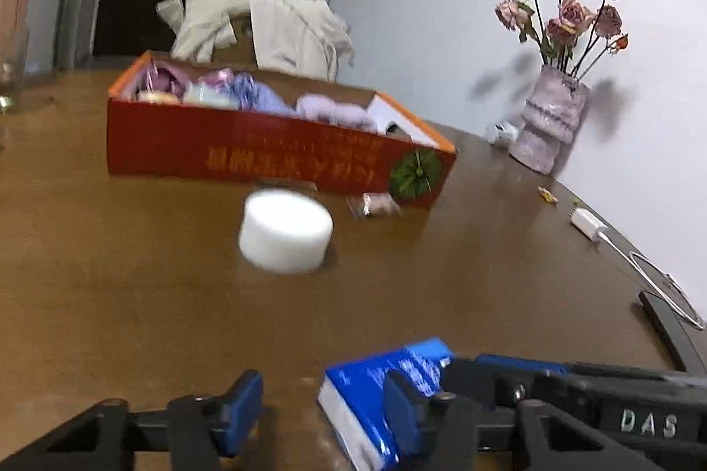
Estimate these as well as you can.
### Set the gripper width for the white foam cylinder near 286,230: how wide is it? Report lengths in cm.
5.7 centimetres

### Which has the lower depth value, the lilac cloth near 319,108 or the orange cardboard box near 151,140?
The orange cardboard box

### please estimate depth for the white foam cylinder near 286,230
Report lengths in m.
0.245 metres

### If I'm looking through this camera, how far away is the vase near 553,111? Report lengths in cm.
70.5 centimetres

